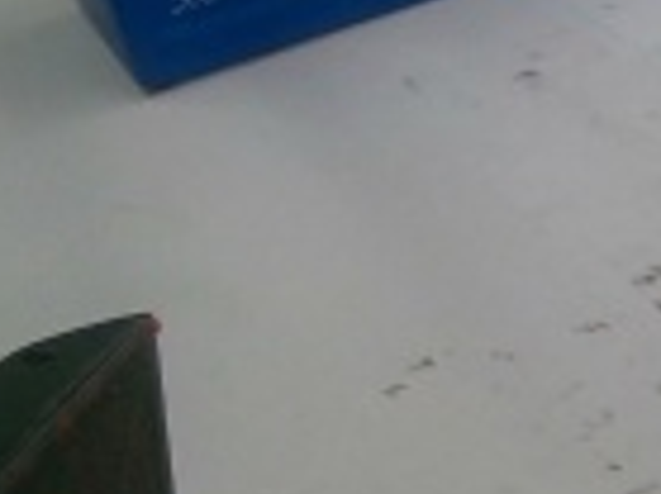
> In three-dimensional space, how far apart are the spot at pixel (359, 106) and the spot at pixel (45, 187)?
Approx. 12.6 cm.
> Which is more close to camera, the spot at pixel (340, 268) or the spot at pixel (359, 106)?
The spot at pixel (340, 268).
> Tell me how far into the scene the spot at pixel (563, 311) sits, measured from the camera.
Approx. 30.9 cm.
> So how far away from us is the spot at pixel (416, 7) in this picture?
Approx. 48.4 cm.
